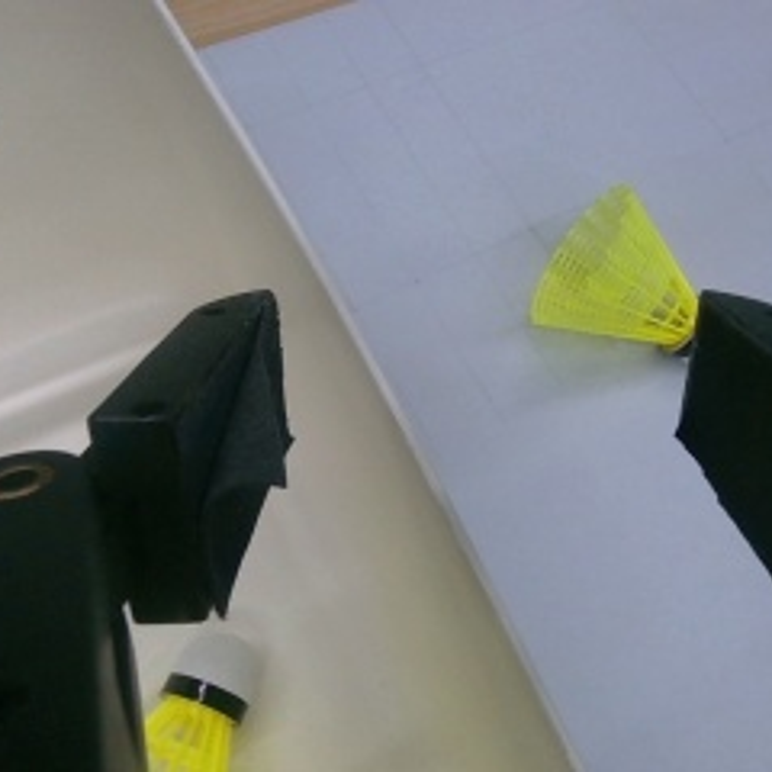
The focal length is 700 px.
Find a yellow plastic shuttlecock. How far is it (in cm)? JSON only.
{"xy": [615, 294], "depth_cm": 26.1}
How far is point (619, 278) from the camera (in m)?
0.257
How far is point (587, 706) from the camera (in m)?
0.249
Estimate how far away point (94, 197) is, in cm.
22.4
